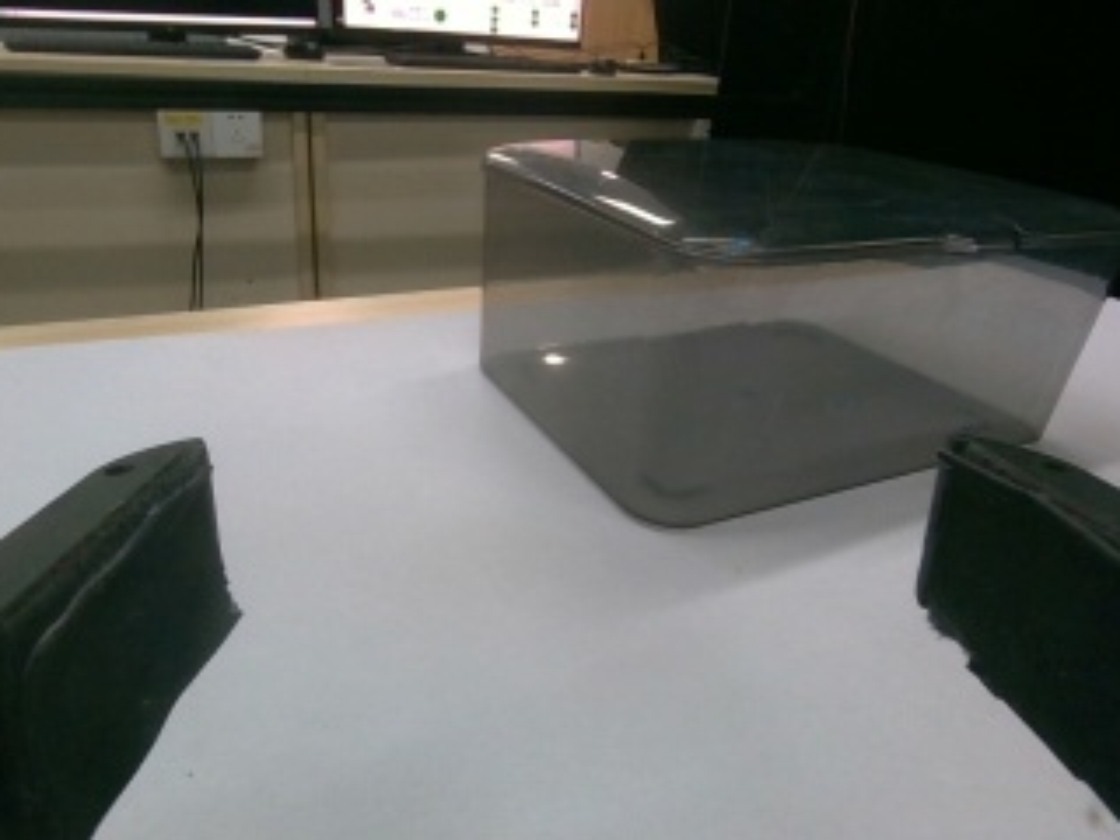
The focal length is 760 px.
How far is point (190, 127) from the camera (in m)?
1.273
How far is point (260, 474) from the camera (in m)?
0.284
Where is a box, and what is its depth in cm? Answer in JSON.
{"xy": [778, 309], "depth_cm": 23.4}
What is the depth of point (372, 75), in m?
1.336
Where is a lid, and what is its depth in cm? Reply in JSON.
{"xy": [733, 201], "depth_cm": 26.0}
